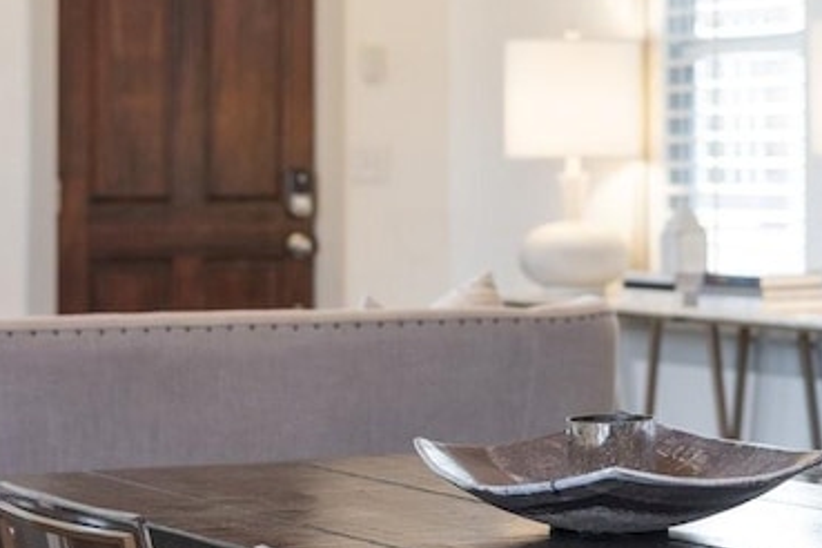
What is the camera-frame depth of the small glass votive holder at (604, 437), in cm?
319.5
